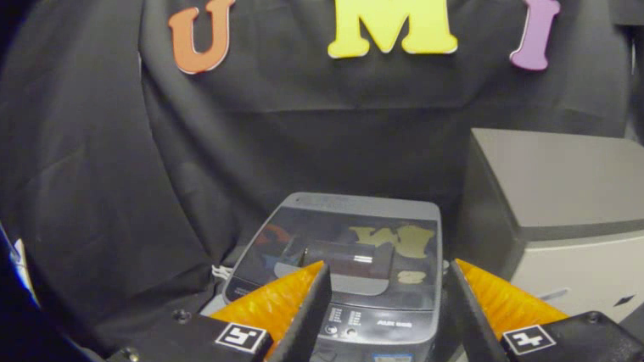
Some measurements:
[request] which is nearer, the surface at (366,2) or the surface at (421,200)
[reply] the surface at (366,2)
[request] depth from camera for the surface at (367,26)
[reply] 0.275 m
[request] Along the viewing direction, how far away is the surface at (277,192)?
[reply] 0.467 m
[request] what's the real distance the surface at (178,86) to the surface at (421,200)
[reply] 0.472 m
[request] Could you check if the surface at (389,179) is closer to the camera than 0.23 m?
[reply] no
